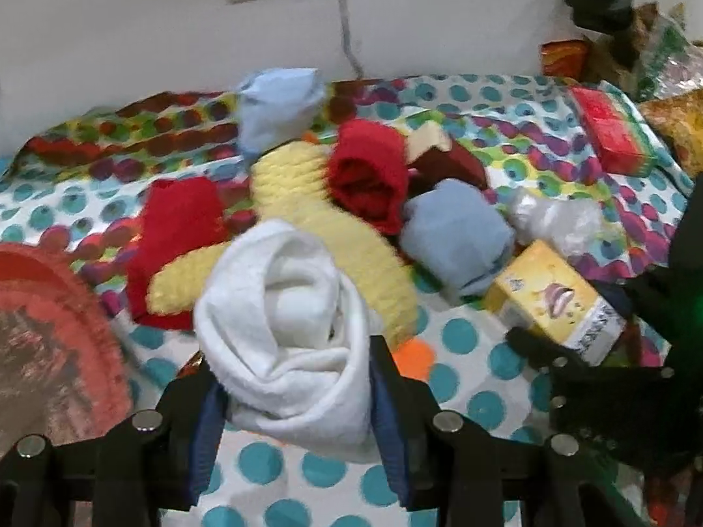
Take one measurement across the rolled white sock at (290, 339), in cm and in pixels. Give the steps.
Actual size ≈ 4.1 cm
Endpoints: (196, 336), (369, 342)
Apparent size = sqrt((369 - 196)^2 + (342 - 336)^2) = 173 px
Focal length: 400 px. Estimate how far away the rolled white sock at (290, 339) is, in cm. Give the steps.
Distance = focal length * actual size / apparent size = 400 * 4.1 / 173 = 9.5 cm
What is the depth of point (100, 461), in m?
0.058
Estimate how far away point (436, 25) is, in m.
0.349
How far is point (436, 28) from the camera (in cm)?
35.2
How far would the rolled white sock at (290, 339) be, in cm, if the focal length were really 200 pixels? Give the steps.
Distance = focal length * actual size / apparent size = 200 * 4.1 / 173 = 4.7 cm
